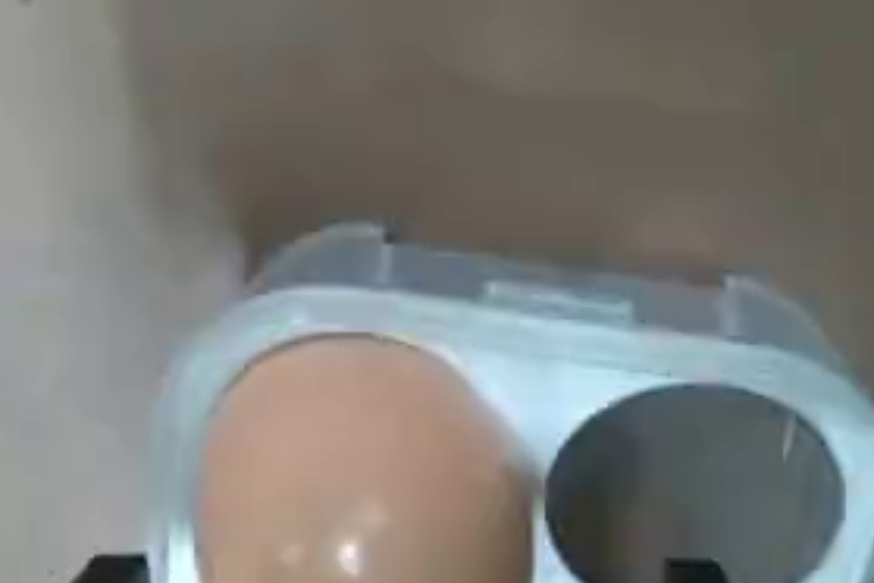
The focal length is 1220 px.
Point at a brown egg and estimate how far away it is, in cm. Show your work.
Position in the image: (361, 490)
Edge pixels: (195, 539), (530, 539)
Apparent size = 530 - 195 = 335 px
Physical size ~ 3.9 cm
Depth = focal length * physical size / apparent size = 1220 * 3.9 / 335 = 14.2 cm
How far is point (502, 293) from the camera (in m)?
0.157
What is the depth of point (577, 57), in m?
0.178
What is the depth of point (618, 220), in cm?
18.5
